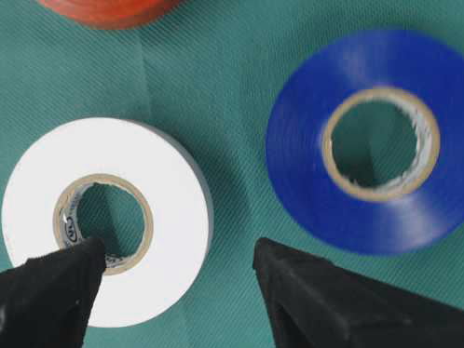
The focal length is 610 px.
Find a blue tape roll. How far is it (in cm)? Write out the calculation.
Pixel: (405, 60)
Edge pixels: (378, 31), (378, 253)
Size in pixels = 253 - 31 = 222 px
Real size ~ 7.2 cm
Depth = focal length * real size / size in pixels = 610 * 7.2 / 222 = 19.8 cm
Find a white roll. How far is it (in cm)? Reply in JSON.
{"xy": [130, 155], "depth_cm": 20.8}
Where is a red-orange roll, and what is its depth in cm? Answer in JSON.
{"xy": [107, 14], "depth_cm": 20.2}
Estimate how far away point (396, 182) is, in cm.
20.7
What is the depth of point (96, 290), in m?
0.150
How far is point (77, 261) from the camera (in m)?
0.129
